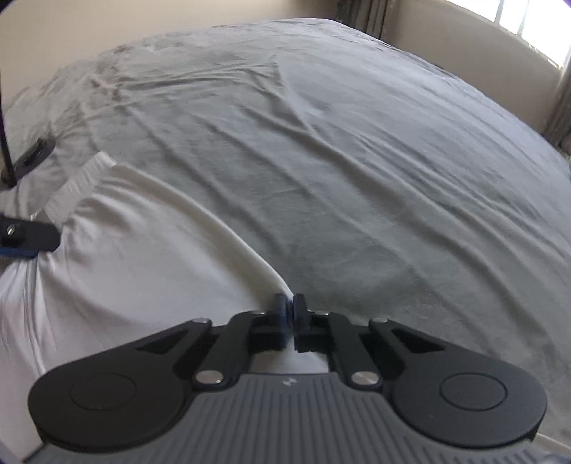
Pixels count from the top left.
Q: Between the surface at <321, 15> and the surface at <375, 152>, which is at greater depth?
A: The surface at <321, 15>
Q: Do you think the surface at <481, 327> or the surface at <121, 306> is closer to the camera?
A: The surface at <121, 306>
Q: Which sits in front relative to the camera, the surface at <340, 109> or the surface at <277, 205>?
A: The surface at <277, 205>
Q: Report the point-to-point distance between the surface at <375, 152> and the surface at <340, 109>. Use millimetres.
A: Around 110 mm
